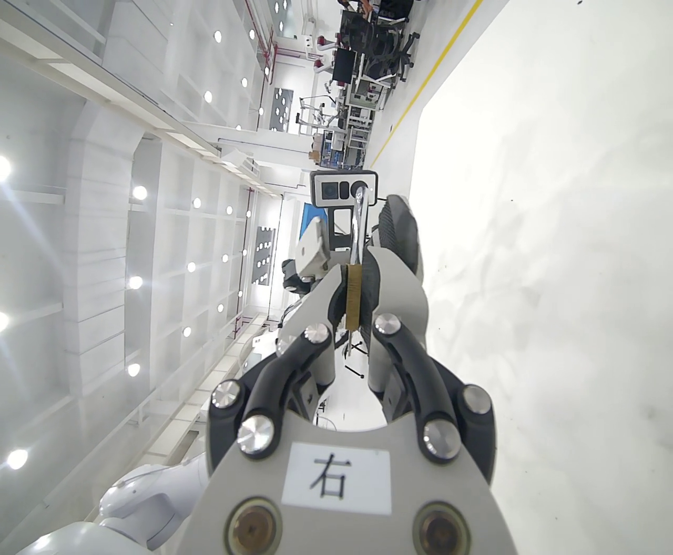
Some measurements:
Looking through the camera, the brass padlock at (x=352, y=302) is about 4.9 in away.
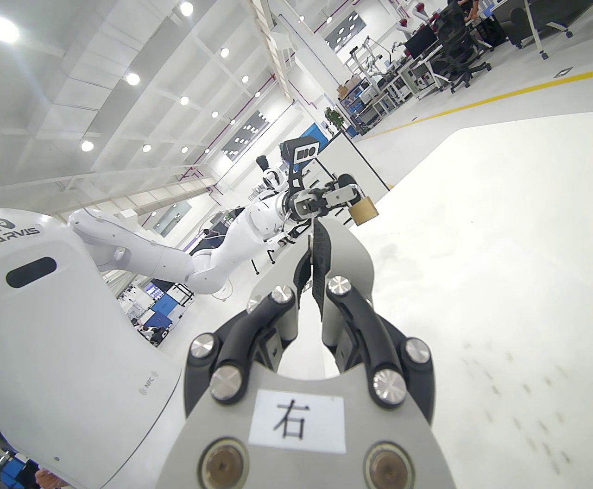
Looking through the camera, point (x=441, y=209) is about 17.1 in away.
